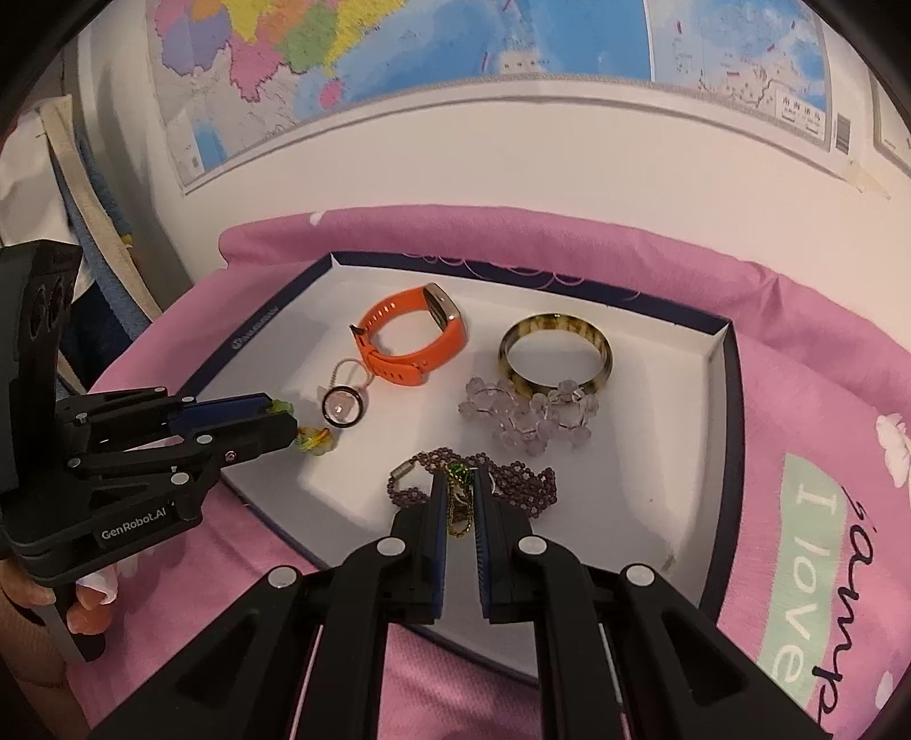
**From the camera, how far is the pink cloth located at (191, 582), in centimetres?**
12cm.

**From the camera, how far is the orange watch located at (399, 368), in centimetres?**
17cm.

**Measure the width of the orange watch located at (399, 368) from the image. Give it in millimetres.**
59mm.

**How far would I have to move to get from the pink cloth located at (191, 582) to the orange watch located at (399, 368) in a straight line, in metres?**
0.17m.

